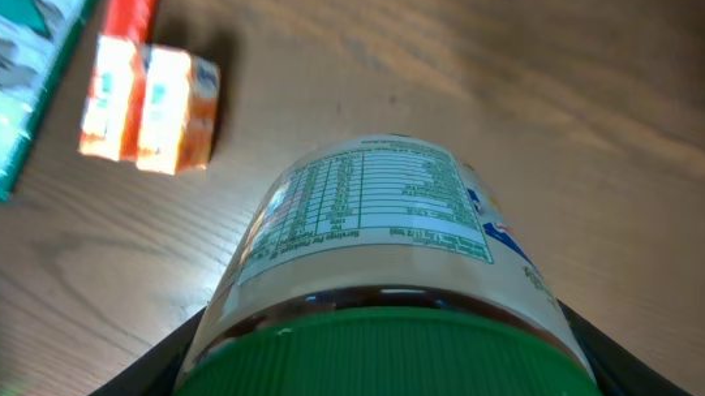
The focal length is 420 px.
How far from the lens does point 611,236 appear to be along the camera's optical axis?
279 mm

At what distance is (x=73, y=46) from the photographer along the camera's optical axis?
31.4 cm

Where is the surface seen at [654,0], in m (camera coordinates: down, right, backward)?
(-0.128, 0.197, -0.258)

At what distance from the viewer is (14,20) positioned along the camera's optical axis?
30.2cm

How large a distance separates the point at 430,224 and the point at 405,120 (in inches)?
9.14

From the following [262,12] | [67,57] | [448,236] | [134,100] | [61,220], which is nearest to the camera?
[448,236]

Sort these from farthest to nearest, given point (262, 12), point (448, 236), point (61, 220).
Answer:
point (61, 220)
point (262, 12)
point (448, 236)

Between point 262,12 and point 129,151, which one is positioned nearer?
point 129,151

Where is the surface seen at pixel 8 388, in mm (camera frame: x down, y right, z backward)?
(154, -277, -359)

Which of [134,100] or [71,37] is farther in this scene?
[71,37]

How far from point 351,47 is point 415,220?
24.7 centimetres

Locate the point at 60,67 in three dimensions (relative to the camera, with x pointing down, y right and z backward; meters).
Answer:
(-0.096, -0.212, -0.313)

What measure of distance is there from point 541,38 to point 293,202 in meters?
0.258

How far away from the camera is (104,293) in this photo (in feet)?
1.108

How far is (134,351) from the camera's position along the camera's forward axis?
13.38 inches

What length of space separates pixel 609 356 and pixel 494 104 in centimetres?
24.3

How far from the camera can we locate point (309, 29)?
291 millimetres

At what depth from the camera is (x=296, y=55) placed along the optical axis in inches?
11.61

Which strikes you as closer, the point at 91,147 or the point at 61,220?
the point at 91,147

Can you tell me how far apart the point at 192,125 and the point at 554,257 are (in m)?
0.256

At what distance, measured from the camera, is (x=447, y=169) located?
8.5 centimetres

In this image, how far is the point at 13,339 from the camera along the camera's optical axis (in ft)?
1.159

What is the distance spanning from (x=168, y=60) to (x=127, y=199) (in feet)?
0.412
